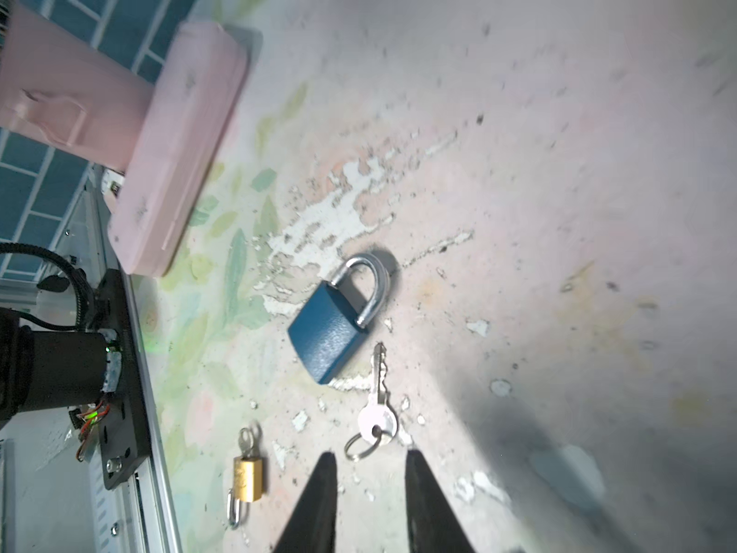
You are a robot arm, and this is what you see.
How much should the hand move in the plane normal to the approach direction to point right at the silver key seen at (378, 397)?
Right by 0.7 cm, down by 2.3 cm.

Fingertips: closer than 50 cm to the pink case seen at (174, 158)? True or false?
True.

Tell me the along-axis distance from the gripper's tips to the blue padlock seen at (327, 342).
6.5 cm.

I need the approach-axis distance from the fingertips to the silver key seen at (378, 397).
4.9 cm.

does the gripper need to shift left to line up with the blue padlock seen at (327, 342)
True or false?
True.

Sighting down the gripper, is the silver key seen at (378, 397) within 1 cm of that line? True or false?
False.

